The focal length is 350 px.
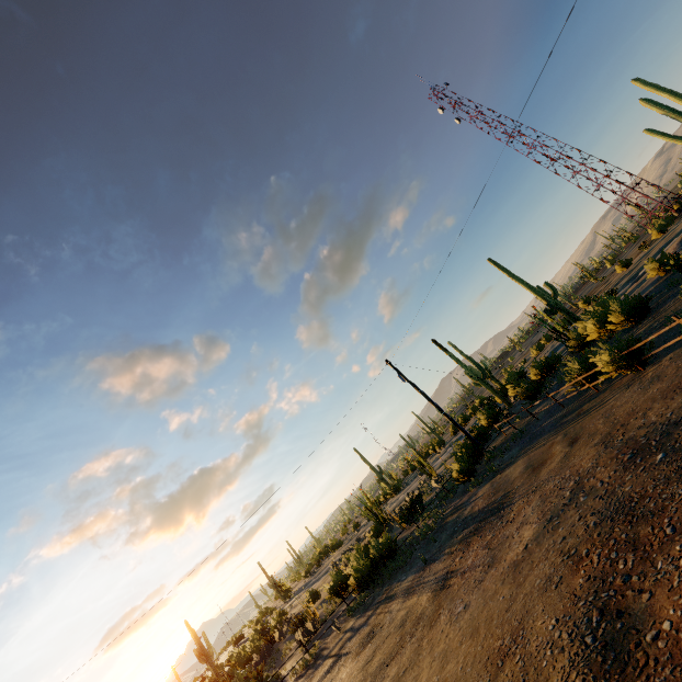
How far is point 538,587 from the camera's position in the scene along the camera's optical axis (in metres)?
6.54

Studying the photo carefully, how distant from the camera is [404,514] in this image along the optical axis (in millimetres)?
24722

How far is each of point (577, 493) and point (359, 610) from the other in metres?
14.2

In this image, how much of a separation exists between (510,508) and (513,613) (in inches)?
222

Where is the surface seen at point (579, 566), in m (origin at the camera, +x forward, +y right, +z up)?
(6.05, 4.13, -3.89)

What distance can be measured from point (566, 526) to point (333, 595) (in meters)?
20.5

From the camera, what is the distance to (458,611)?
8568mm

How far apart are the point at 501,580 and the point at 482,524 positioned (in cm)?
503

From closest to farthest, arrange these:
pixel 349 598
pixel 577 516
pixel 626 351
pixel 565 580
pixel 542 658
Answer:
pixel 542 658, pixel 565 580, pixel 577 516, pixel 626 351, pixel 349 598

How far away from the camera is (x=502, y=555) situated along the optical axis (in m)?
9.11

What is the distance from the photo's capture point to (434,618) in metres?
9.49

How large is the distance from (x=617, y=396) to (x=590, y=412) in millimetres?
1361

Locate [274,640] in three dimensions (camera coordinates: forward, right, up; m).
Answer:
(33.40, -6.19, -28.26)

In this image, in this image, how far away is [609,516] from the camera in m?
6.50

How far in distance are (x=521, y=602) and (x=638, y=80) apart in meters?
31.4

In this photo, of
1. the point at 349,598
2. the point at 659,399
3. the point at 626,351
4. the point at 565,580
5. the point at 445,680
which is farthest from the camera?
the point at 349,598

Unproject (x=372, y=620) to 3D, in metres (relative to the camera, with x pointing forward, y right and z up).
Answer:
(14.34, 1.30, -11.33)

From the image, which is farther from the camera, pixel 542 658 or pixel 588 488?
pixel 588 488

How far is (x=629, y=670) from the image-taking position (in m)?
3.93

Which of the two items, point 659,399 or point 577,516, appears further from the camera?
point 659,399

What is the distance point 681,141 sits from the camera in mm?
20154

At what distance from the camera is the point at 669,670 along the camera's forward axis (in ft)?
11.7

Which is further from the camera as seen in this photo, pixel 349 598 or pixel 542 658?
pixel 349 598
